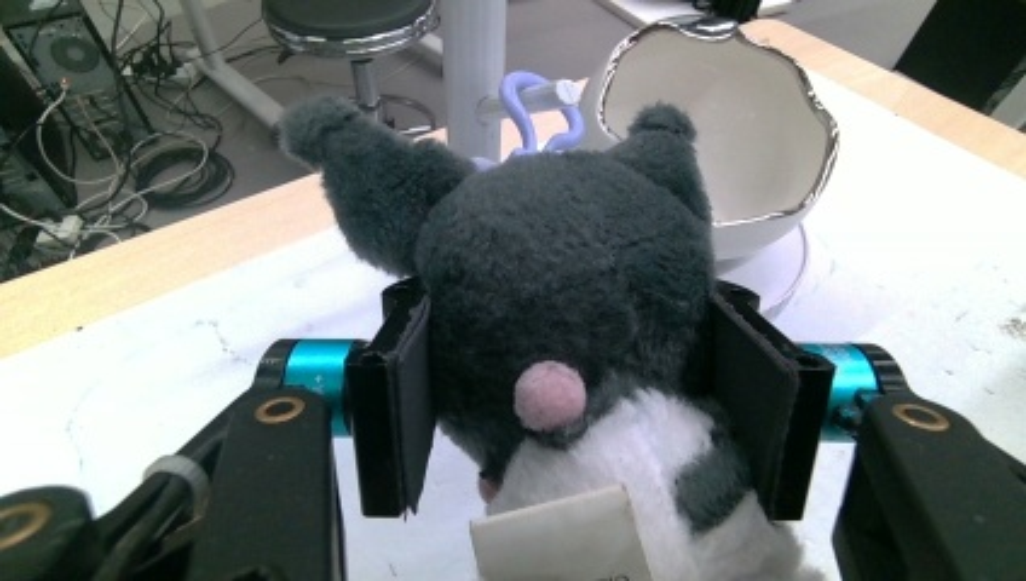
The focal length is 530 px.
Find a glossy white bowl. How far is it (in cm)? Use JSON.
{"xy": [688, 64], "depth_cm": 29.4}
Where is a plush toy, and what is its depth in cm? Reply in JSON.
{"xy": [552, 245], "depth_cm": 8.2}
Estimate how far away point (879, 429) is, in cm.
6.4
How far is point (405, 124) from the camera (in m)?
1.425
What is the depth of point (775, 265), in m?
0.308
